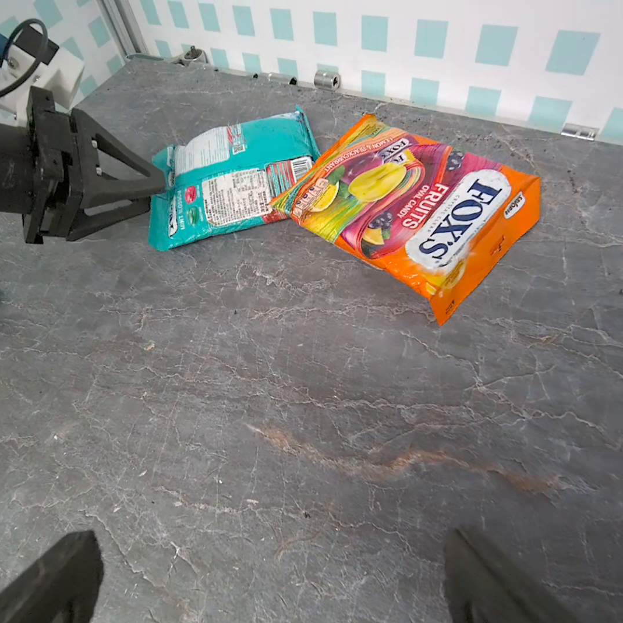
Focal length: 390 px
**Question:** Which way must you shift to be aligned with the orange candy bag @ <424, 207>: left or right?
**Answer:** right

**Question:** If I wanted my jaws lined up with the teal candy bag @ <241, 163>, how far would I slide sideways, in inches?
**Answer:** 1.2 in left

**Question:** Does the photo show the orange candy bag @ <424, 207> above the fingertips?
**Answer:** yes

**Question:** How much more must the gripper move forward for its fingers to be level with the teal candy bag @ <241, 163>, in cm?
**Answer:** 33.1 cm

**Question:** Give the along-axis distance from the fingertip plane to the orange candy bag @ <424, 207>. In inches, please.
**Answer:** 9.8 in

